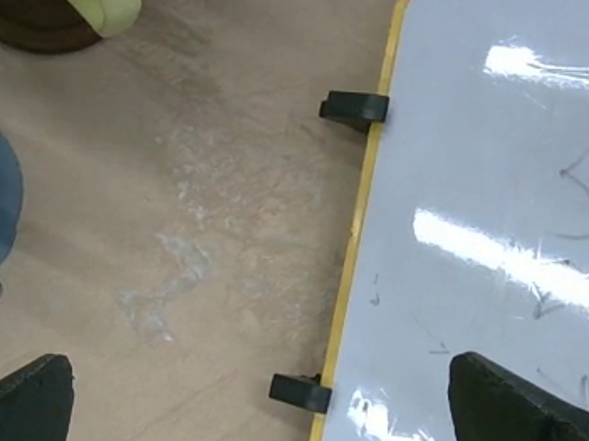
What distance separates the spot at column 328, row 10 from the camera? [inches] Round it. Around 15 inches.
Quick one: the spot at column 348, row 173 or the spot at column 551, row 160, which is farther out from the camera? The spot at column 348, row 173.
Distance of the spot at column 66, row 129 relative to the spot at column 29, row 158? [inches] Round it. Around 1 inch.
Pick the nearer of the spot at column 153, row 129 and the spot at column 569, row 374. The spot at column 569, row 374.
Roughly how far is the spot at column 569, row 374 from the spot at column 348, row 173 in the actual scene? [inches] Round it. Around 6 inches.
